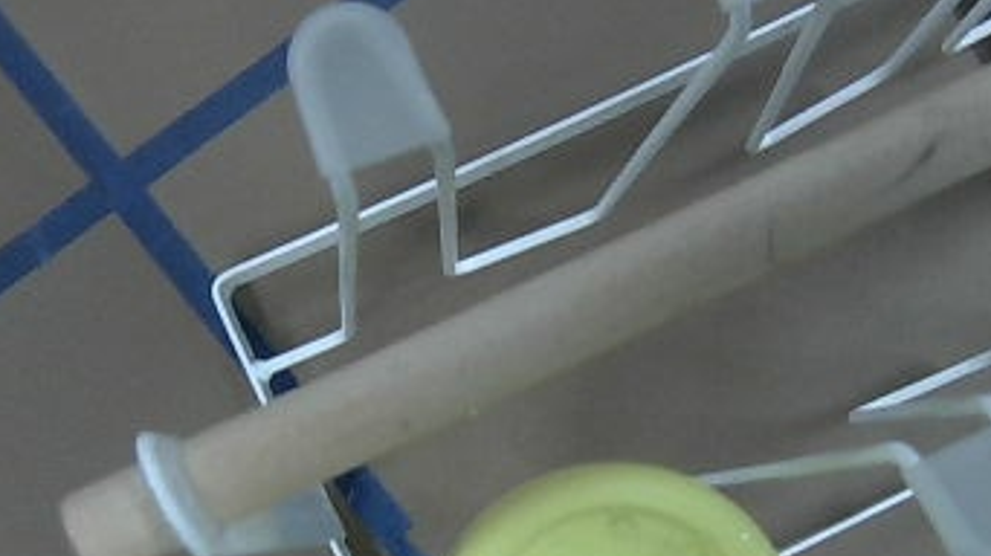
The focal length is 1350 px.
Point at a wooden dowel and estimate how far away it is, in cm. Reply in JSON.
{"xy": [815, 198], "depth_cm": 18.7}
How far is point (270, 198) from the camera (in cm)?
35.5
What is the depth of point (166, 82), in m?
0.35
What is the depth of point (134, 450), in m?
0.35
